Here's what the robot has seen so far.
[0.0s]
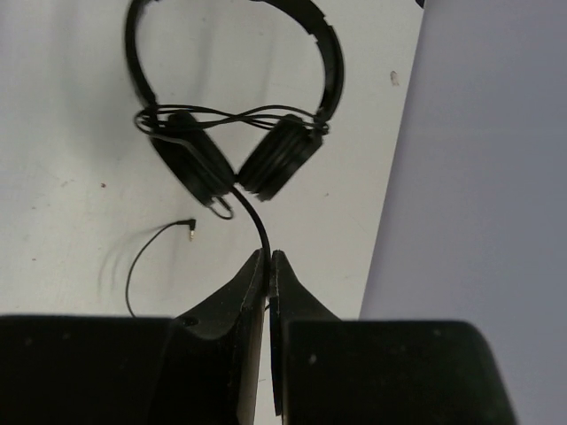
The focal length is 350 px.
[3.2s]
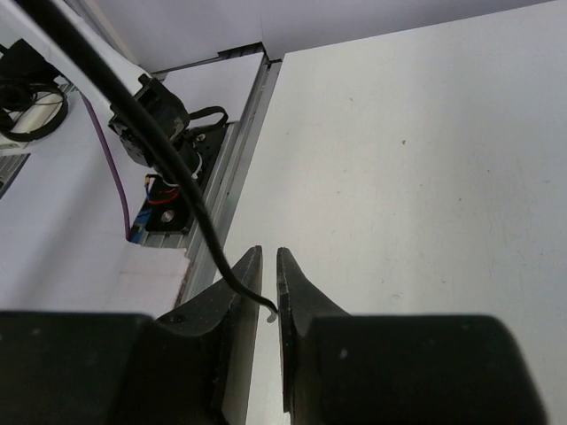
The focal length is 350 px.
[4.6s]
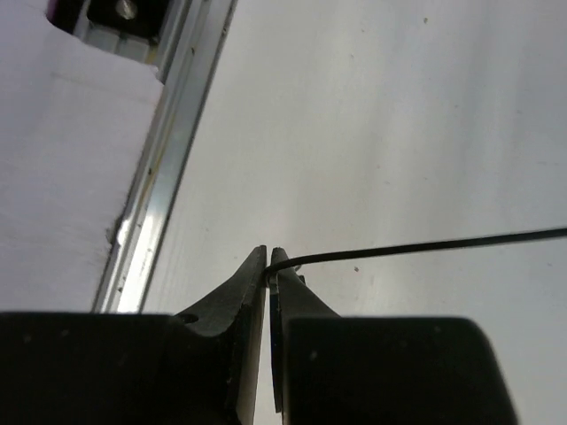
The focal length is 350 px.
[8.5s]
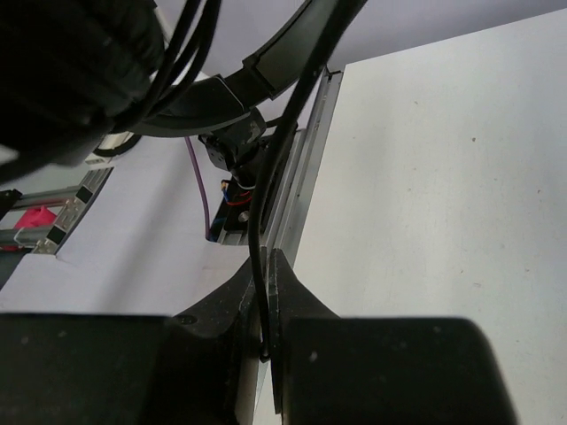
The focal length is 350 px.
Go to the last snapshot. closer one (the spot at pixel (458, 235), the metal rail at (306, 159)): The spot at pixel (458, 235).
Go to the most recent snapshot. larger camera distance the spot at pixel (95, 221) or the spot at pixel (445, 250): The spot at pixel (95, 221).
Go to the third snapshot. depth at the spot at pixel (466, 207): 0.382 m.
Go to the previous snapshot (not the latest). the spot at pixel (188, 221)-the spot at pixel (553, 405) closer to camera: The spot at pixel (188, 221).
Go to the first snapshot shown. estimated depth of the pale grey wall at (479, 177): 0.578 m.
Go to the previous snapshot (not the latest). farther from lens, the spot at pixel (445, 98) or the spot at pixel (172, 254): The spot at pixel (445, 98).
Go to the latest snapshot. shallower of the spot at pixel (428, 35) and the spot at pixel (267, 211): The spot at pixel (267, 211).
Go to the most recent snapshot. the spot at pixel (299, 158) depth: 0.572 m.
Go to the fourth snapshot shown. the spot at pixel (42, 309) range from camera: 0.613 m.
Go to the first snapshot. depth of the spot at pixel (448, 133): 0.623 m.
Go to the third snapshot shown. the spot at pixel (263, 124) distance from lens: 0.350 m.
